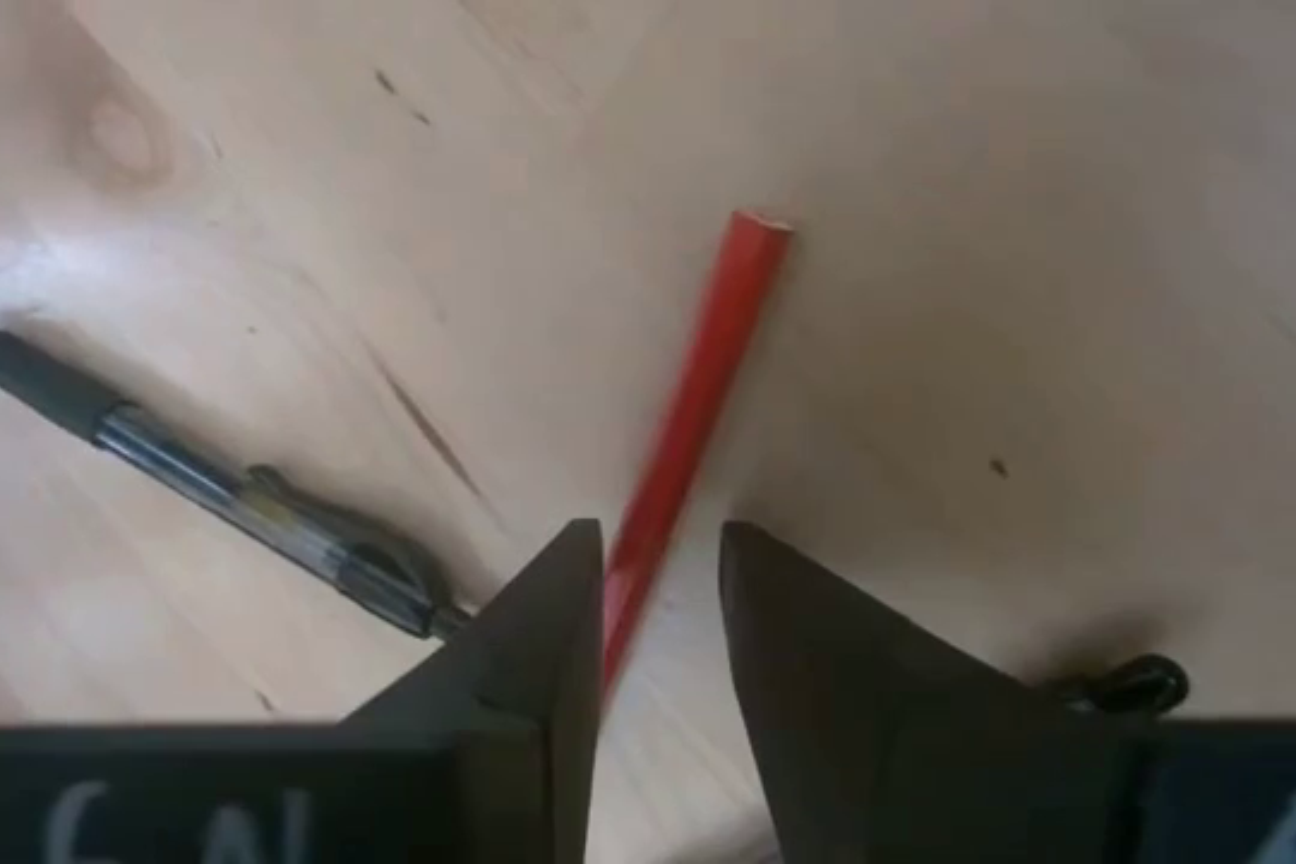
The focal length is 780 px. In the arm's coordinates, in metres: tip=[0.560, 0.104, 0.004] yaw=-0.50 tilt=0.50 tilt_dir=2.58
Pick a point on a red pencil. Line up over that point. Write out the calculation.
Red pencil: at (690, 433)
Spot straight below the gripper: (685, 549)
Offset right in the picture ≈ 0.001 m
Offset up in the picture ≈ 0.019 m
Picture right, in the arm's axes = (cos(yaw), sin(yaw)) = (cos(-0.50), sin(-0.50)) = (0.878, -0.479)
Picture up, in the arm's axes = (-sin(yaw), cos(yaw)) = (0.479, 0.878)
Move = offset right × picture right + offset up × picture up = 0.001 × (0.878, -0.479) + 0.019 × (0.479, 0.878) = (0.010, 0.016) m
Goal = tip + move = (0.560, 0.104) + (0.010, 0.016) = (0.570, 0.120) m
Distance to move = √(0.010² + 0.016²) = 0.019 m
Lined up before the move (within 0.02 m)? 0.019 < 0.02, so yes
